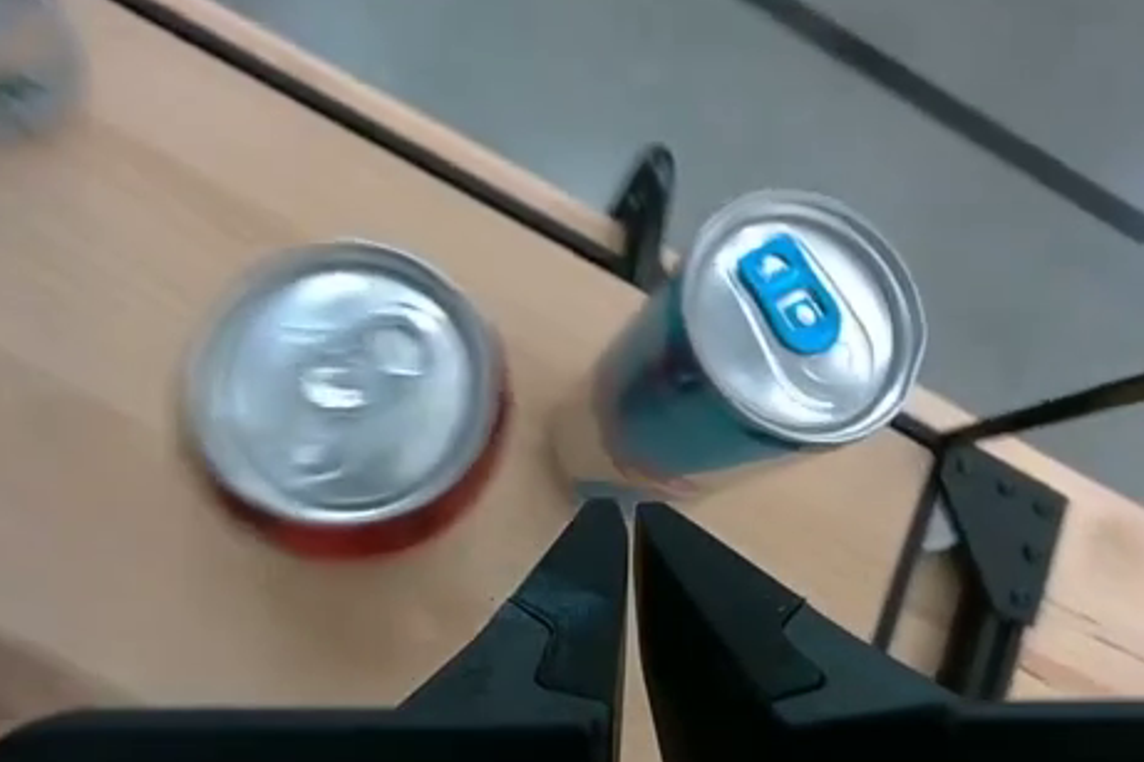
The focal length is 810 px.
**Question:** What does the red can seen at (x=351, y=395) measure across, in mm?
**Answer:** In reality, the red can seen at (x=351, y=395) is 59 mm wide.

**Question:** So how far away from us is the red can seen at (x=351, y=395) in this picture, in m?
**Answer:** The red can seen at (x=351, y=395) sits 0.147 m from the camera.

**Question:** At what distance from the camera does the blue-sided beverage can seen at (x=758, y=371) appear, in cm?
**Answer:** The blue-sided beverage can seen at (x=758, y=371) appears at a camera distance of 15.4 cm.

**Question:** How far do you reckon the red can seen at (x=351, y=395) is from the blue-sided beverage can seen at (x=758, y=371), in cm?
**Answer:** The blue-sided beverage can seen at (x=758, y=371) lies at a distance from the red can seen at (x=351, y=395) of about 7.6 cm.

